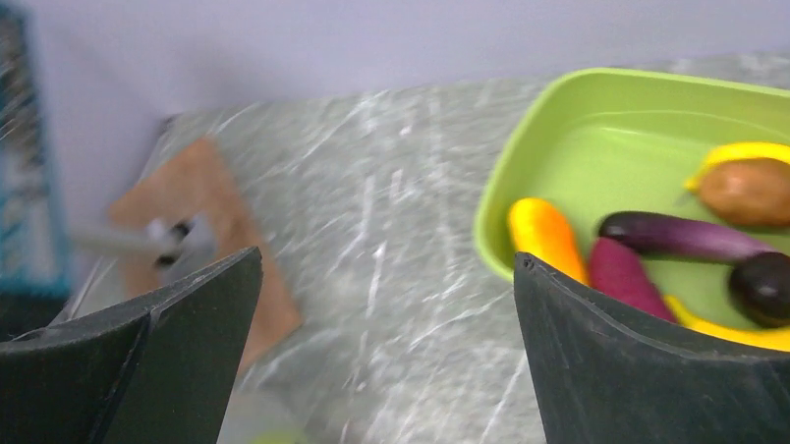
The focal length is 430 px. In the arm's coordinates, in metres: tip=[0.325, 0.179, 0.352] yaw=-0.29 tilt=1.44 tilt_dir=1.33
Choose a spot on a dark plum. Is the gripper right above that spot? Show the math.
Dark plum: pixel (772, 287)
Going straight down, the gripper lands at: (513, 397)
Error right in the image ≈ 0.226 m
Error up in the image ≈ 0.067 m
Image right, in the arm's axes = (cos(yaw), sin(yaw)) = (cos(-0.29), sin(-0.29)) = (0.958, -0.286)
Image up, in the arm's axes = (-sin(yaw), cos(yaw)) = (0.286, 0.958)
Move = error right × image right + error up × image up = 0.226 × (0.958, -0.286) + 0.067 × (0.286, 0.958) = (0.236, 0.000) m
New position = tip + move = (0.325, 0.179) + (0.236, 0.000) = (0.561, 0.179) m
Length of the move = √(0.236² + 0.000²) = 0.236 m
Lined up (within 0.02 m)? 0.236 ≥ 0.02, so no
